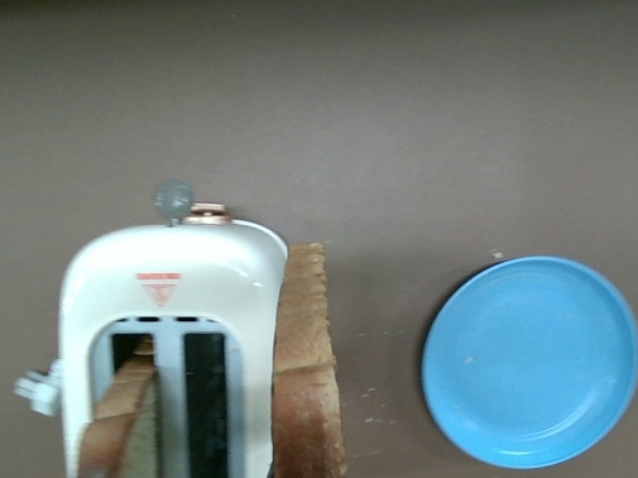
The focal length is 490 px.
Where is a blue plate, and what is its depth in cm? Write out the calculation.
Location: (533, 352)
Opposite edges: (523, 258), (539, 467)
Size in the image = √((539 − 523)² + (467 − 258)²) = 210 px
Real size ≈ 19.5 cm
Distance from the camera = focal length × real size ÷ size in the image = 490 × 19.5 ÷ 210 = 45.5 cm
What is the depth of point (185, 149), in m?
0.42
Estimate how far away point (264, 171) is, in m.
0.42
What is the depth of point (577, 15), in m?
0.42
